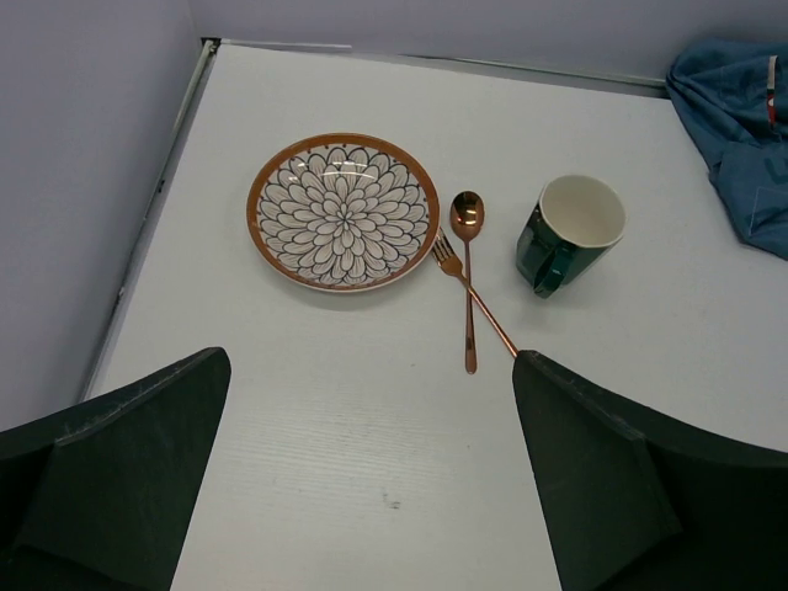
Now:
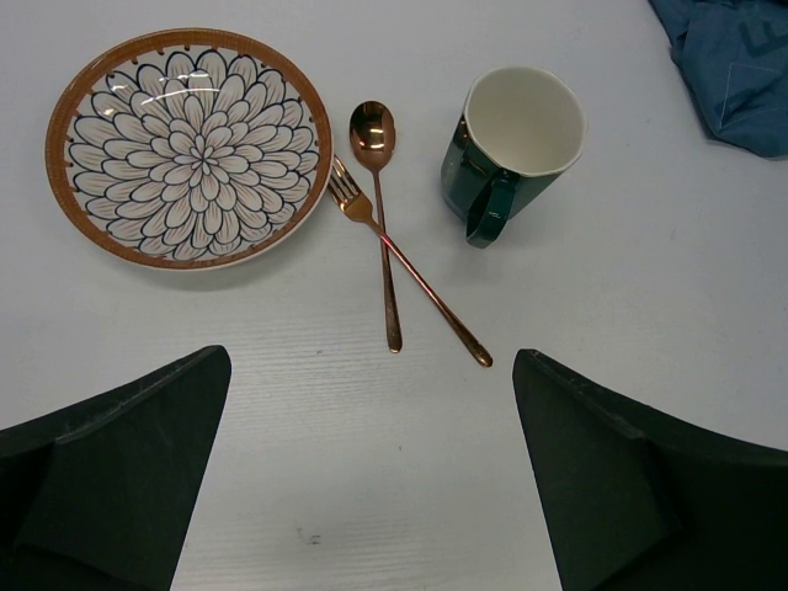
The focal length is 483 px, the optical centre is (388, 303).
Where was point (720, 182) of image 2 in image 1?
[749, 277]
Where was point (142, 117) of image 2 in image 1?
[306, 188]
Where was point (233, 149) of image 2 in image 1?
[366, 215]
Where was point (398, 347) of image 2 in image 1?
[473, 370]
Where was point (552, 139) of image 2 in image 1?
[603, 226]
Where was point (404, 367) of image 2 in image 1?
[477, 385]
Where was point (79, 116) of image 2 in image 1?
[269, 183]
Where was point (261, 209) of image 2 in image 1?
[382, 258]
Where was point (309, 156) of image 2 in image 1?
[421, 225]
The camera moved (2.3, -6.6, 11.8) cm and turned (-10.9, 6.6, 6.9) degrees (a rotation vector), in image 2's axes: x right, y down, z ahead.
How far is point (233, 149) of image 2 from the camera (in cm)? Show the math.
Same point in image 1: (366, 215)
Lens distortion: small
With the camera's turn undone = (366, 215) rotated by (10.9, -6.6, -6.9) degrees = (290, 121)
Parallax in x = 290 - 233 = 57 px
Pixels from centre = 290 - 388 = -98 px
Depth = (focal length · move right - pixels from centre · move ahead) / parallax = (483 · 2.3 - (-98) · 11.8) / 57 = (1110.9 - (-1156.4)) / 57 = 2267.3 / 57 = 39.8 cm
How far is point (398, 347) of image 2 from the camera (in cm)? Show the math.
Same point in image 1: (473, 370)
Lens distortion: small
With the camera's turn undone = (473, 370) rotated by (10.9, -6.6, -6.9) degrees = (418, 270)
Parallax in y = 270 - 347 = -77 px
Pixels from centre = 270 - 303 = -33 px
Depth = (focal length · move down - pixels from centre · move ahead) / parallax = (483 · (-6.6) - (-33) · 11.8) / (-77) = (-3187.8 - (-389.4)) / (-77) = -2798.4 / (-77) = 36.3 cm
